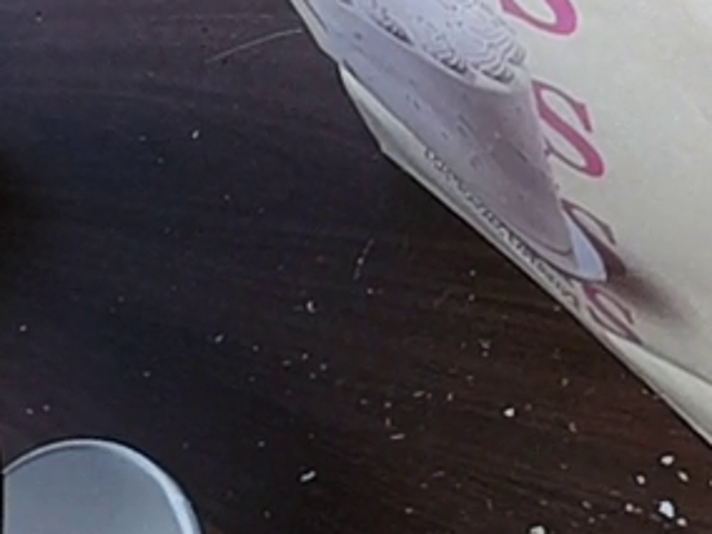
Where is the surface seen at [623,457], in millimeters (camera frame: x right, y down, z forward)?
(83, 58, 250)

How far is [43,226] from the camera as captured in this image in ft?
1.381

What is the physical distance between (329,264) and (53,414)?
13.6 cm

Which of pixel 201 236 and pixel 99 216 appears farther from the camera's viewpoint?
pixel 99 216

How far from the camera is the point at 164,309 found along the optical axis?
1.168ft

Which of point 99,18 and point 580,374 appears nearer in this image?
point 580,374

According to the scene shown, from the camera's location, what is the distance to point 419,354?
0.297 metres

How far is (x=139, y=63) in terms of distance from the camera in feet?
1.541

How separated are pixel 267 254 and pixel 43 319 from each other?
0.118m

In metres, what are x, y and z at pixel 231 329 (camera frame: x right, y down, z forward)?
(-0.049, 0.025, 0.335)

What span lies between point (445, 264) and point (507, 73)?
0.546 feet

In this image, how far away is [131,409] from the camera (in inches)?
13.06

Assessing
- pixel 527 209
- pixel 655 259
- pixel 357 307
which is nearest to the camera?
pixel 655 259

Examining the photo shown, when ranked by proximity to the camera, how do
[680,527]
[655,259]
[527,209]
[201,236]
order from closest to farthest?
[655,259]
[527,209]
[680,527]
[201,236]

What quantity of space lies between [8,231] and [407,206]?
0.227 metres

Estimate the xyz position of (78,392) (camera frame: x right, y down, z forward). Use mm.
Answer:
(-119, 53, 348)

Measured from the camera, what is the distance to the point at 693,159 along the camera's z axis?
12.3cm

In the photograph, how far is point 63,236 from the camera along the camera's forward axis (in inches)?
16.10

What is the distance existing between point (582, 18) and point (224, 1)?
0.386m

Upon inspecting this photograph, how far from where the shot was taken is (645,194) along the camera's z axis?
5.65 inches

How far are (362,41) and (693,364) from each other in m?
0.117

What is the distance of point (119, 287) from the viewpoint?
374 millimetres

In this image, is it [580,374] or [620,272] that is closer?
[620,272]
